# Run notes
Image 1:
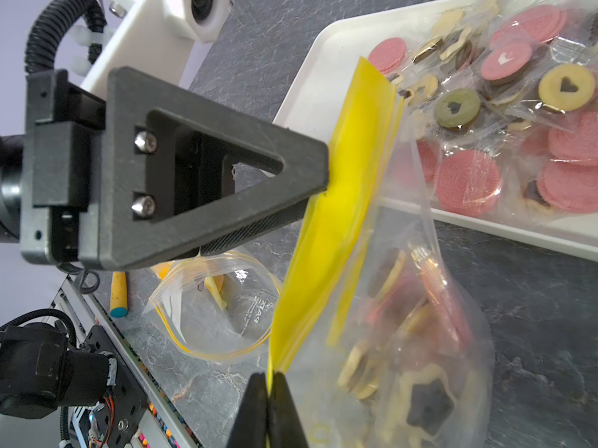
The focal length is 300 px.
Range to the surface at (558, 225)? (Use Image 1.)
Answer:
roughly 23.0 cm
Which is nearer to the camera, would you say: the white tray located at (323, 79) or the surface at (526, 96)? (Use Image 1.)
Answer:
the surface at (526, 96)
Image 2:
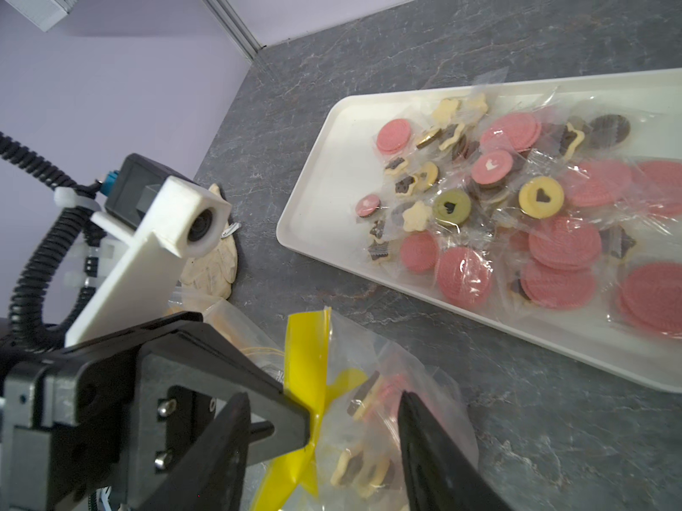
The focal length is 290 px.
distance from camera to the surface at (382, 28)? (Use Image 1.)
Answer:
roughly 39.2 cm
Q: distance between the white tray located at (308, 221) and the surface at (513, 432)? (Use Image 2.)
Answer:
roughly 29.3 cm
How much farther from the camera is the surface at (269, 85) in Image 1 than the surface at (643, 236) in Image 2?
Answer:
27.3 cm
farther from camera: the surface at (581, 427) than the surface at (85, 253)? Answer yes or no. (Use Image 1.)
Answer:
yes
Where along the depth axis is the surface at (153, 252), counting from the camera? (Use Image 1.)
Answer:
roughly 9.0 cm
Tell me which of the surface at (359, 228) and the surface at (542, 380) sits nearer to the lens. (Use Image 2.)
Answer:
the surface at (542, 380)
